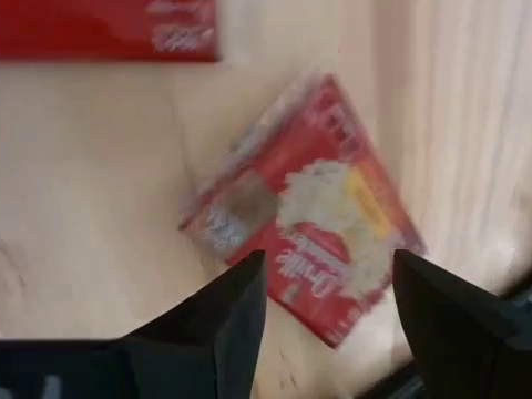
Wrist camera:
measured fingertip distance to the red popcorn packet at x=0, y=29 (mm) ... 116
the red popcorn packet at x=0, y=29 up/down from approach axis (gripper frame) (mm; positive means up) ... 66
